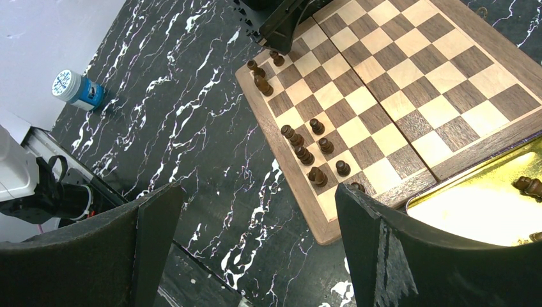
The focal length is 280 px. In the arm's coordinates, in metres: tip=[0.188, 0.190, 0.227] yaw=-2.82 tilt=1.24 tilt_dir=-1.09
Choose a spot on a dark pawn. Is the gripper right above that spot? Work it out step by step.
Dark pawn: pixel (319, 128)
Spot straight below the gripper: (337, 222)
Error right in the image ≈ -0.005 m
Error up in the image ≈ 0.110 m
Image right, in the arm's axes = (cos(yaw), sin(yaw)) = (cos(-2.82), sin(-2.82)) = (-0.949, -0.316)
Image up, in the arm's axes = (-sin(yaw), cos(yaw)) = (0.316, -0.949)
Move = error right × image right + error up × image up = -0.005 × (-0.949, -0.316) + 0.110 × (0.316, -0.949) = (0.040, -0.103) m
Target = tip + move = (0.188, 0.190) + (0.040, -0.103) = (0.228, 0.087) m
Distance to move = √(0.040² + (-0.103)²) = 0.110 m
Lined up (within 0.02 m)? 0.110 ≥ 0.02, so no
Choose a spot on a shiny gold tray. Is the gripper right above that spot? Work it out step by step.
Shiny gold tray: pixel (475, 206)
Spot straight below the gripper: (337, 222)
Error right in the image ≈ 0.143 m
Error up in the image ≈ 0.008 m
Image right, in the arm's axes = (cos(yaw), sin(yaw)) = (cos(-2.82), sin(-2.82)) = (-0.949, -0.316)
Image up, in the arm's axes = (-sin(yaw), cos(yaw)) = (0.316, -0.949)
Move = error right × image right + error up × image up = 0.143 × (-0.949, -0.316) + 0.008 × (0.316, -0.949) = (-0.133, -0.053) m
Target = tip + move = (0.188, 0.190) + (-0.133, -0.053) = (0.055, 0.137) m
Distance to move = √((-0.133)² + (-0.053)²) = 0.143 m
Lined up (within 0.02 m)? 0.143 ≥ 0.02, so no
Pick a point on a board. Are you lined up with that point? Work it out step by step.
Board: pixel (321, 92)
Spot straight below the gripper: (337, 222)
Error right in the image ≈ -0.002 m
Error up in the image ≈ 0.165 m
Image right, in the arm's axes = (cos(yaw), sin(yaw)) = (cos(-2.82), sin(-2.82)) = (-0.949, -0.316)
Image up, in the arm's axes = (-sin(yaw), cos(yaw)) = (0.316, -0.949)
Move = error right × image right + error up × image up = -0.002 × (-0.949, -0.316) + 0.165 × (0.316, -0.949) = (0.054, -0.156) m
Target = tip + move = (0.188, 0.190) + (0.054, -0.156) = (0.242, 0.034) m
Distance to move = √(0.054² + (-0.156)²) = 0.165 m
Lined up (within 0.02 m)? 0.165 ≥ 0.02, so no
